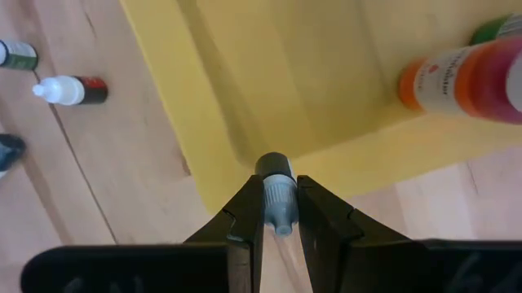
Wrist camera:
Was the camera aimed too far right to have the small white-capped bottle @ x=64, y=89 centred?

yes

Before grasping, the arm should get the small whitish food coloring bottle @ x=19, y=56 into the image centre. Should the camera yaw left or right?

left

